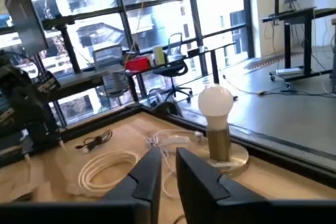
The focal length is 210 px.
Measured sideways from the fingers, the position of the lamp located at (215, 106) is 4 in right.
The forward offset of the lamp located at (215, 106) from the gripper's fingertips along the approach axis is 9 in.
